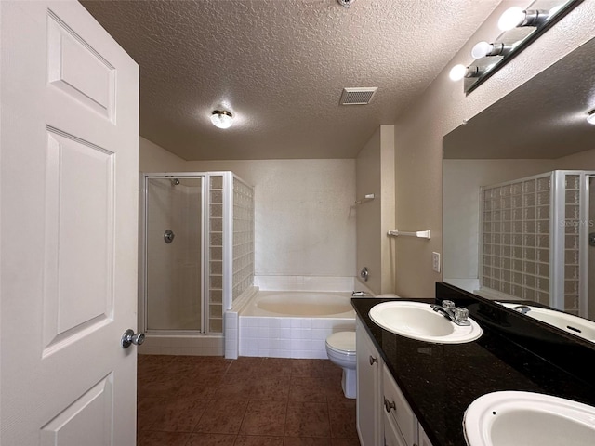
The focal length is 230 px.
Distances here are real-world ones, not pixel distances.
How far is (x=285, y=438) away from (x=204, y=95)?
2.35 meters

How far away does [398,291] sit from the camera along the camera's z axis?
6.70ft

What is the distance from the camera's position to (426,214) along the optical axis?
1.59 meters

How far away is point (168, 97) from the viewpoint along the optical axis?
170 centimetres

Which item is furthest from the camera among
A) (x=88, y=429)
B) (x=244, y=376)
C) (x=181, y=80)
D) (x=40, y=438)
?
(x=244, y=376)

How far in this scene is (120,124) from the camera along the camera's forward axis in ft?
2.69

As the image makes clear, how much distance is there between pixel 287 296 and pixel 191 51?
275cm

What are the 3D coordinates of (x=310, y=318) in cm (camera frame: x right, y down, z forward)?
(13, 94, 223)

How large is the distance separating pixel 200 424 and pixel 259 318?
2.94 feet

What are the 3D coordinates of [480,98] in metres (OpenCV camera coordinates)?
(0.90, -0.62, 1.11)

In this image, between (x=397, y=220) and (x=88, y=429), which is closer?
(x=88, y=429)

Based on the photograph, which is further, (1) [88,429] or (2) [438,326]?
(2) [438,326]

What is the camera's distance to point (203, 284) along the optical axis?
2.43 meters

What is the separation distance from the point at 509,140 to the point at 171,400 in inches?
102

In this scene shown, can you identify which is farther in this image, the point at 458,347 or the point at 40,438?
the point at 458,347

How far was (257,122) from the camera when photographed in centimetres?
212

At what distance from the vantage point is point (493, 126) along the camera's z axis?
1.04 metres

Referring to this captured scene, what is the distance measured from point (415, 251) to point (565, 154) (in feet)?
3.54

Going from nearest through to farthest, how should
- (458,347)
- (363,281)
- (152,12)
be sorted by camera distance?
(458,347) → (152,12) → (363,281)

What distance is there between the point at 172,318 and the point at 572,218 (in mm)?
3037

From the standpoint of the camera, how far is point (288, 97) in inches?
67.0

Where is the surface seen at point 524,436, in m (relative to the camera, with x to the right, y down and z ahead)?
(0.56, 0.52, 0.56)

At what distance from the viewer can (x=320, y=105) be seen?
181 centimetres
